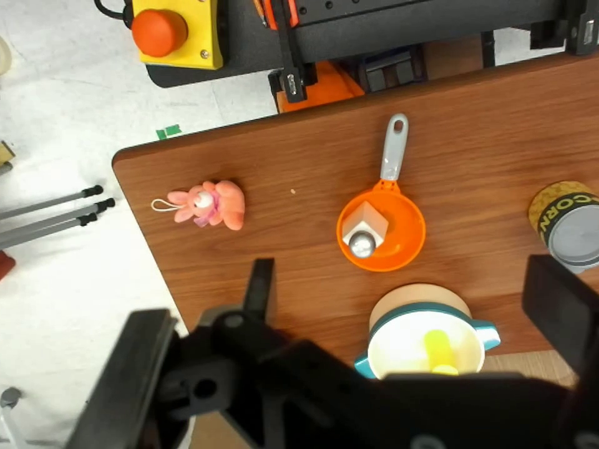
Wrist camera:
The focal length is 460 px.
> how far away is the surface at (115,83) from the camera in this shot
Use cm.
Estimated at 123.5 cm.
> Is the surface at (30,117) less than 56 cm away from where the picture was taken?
no
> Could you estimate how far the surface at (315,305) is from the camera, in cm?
Roughly 56.2 cm.
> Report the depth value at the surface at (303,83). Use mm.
Its depth is about 455 mm.
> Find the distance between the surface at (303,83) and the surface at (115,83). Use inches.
About 37.4 in.
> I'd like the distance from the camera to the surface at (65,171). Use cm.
I'd estimate 138.4 cm.
